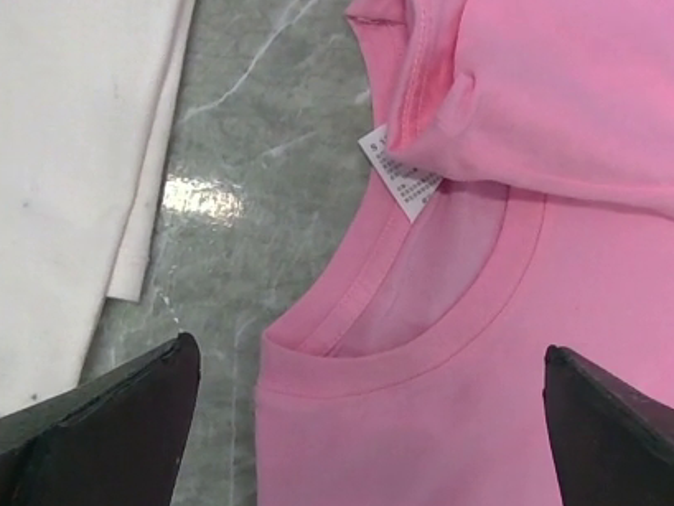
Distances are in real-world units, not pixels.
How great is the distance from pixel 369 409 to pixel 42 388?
0.420 ft

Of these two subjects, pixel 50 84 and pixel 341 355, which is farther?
pixel 341 355

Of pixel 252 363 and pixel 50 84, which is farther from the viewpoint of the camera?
pixel 252 363

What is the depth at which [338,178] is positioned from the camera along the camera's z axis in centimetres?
28.0

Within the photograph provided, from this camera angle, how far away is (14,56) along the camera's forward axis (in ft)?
0.796

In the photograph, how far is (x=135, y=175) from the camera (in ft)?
0.822

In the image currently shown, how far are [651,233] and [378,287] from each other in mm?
140

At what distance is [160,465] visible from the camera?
0.128 meters

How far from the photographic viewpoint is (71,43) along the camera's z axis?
24.6 centimetres

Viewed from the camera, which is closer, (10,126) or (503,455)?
(10,126)

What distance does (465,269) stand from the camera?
289 mm

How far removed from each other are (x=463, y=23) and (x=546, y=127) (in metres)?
0.059

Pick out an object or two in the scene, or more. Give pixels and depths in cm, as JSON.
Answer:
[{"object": "white neck label", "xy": [399, 180], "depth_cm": 28.0}, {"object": "collar", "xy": [397, 360], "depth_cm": 28.1}]

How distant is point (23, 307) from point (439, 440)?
176mm

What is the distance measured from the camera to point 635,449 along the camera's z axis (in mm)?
88

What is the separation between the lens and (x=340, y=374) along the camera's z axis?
275 mm

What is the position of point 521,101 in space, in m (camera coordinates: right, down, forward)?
(0.073, -0.060, 0.251)

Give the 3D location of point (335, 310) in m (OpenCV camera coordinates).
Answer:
(0.000, 0.025, 0.277)
